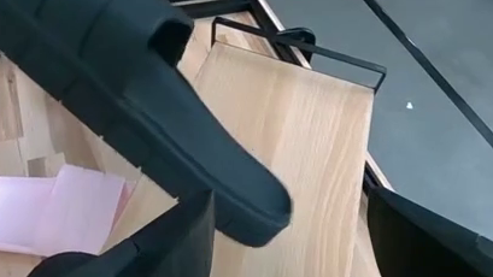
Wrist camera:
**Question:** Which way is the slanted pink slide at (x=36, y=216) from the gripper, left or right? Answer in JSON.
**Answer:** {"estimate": "left"}

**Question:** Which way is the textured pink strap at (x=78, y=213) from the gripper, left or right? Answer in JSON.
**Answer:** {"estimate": "left"}

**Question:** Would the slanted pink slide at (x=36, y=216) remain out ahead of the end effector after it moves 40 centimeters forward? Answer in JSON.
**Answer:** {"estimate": false}

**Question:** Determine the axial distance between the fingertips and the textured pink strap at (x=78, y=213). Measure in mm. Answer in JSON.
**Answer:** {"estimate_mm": 261}

